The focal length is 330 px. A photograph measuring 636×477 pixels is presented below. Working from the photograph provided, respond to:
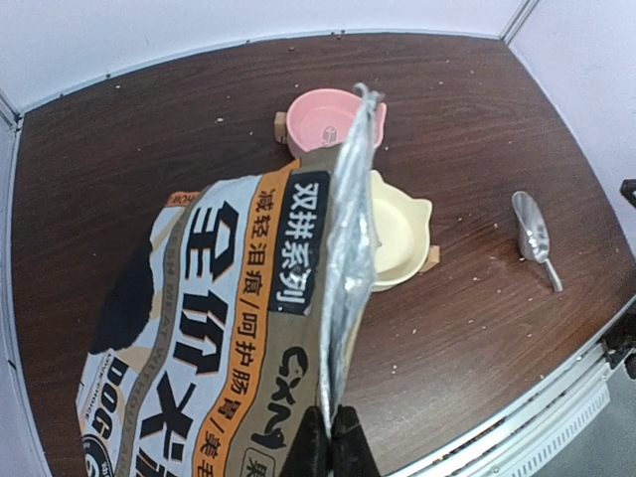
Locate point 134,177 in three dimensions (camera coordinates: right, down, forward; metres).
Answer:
(-0.264, -0.098, 0.403)

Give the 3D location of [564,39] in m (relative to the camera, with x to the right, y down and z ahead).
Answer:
(0.583, -0.510, 0.562)

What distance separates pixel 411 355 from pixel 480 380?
0.109 metres

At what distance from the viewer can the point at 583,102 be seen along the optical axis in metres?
0.583

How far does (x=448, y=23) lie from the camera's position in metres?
0.636

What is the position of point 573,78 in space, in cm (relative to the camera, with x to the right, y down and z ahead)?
(59.9, -41.1, 58.3)

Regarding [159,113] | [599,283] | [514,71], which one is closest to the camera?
[159,113]

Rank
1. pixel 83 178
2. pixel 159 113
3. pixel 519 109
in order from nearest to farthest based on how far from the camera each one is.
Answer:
1. pixel 83 178
2. pixel 159 113
3. pixel 519 109

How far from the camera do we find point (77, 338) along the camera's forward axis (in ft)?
1.059

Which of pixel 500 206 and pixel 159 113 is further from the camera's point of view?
pixel 500 206

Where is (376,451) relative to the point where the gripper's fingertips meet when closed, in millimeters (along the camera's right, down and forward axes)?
(57, 185, 247)

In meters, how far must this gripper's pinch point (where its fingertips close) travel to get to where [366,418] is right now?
0.301

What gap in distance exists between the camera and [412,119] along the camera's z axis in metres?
0.514

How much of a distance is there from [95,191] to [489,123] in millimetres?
668

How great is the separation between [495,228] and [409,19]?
496 millimetres

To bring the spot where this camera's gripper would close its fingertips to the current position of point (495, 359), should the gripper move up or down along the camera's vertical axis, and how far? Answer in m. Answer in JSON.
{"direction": "down", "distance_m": 0.098}

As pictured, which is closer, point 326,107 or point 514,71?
point 326,107

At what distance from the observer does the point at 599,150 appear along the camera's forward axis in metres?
0.583

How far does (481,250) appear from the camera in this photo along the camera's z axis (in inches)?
17.80

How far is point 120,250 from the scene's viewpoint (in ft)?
1.207

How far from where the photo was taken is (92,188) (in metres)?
0.388

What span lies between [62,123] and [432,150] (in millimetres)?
618

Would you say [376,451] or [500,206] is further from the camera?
[500,206]

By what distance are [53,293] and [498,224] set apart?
0.645 meters

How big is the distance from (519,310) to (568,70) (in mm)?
630

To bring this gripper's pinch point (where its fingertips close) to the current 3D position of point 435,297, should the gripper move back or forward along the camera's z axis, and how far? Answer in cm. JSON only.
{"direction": "forward", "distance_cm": 32.3}

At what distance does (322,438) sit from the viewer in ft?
0.247
